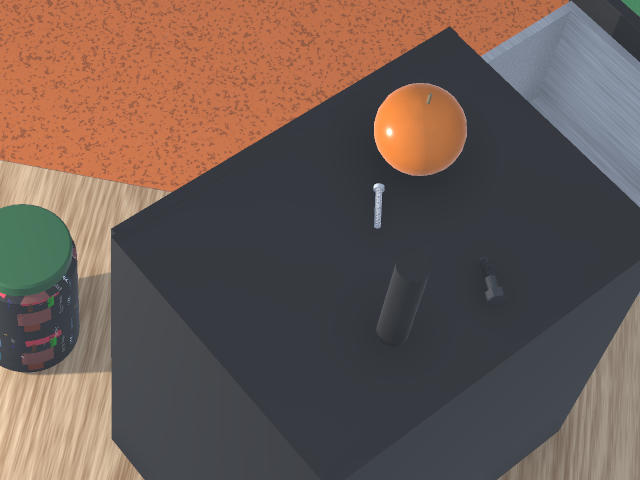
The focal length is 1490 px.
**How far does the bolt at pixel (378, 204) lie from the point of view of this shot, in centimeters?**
105.2

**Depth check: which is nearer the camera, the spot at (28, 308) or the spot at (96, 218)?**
spot at (28, 308)

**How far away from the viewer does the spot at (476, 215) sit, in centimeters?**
106.4

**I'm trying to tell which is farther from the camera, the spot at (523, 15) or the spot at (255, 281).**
spot at (523, 15)

